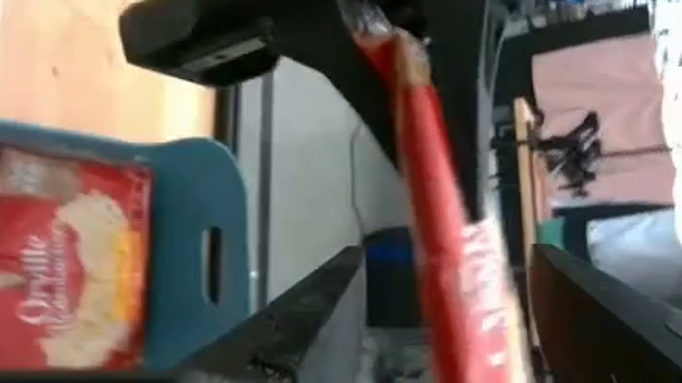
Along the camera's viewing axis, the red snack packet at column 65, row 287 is 32.1 centimeters out.
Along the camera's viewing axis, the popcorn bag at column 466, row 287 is 12.4 centimeters out.
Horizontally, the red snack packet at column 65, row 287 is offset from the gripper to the left.
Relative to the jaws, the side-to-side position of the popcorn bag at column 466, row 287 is 0.7 centimeters right.
